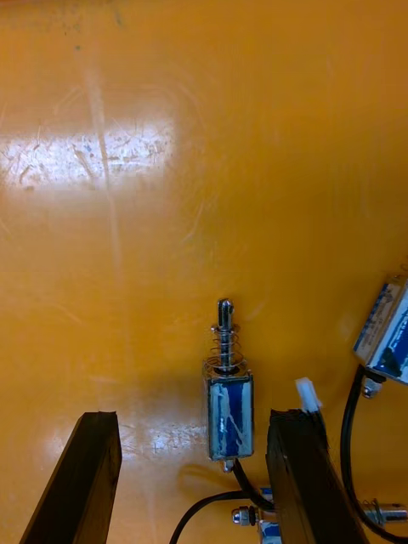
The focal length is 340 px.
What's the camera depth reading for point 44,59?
approximately 107 millimeters

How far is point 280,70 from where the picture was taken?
approximately 104 millimeters

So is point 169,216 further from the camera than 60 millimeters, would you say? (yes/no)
yes

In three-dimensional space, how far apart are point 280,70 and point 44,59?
approximately 76 millimeters

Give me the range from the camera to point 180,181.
approximately 112 millimeters

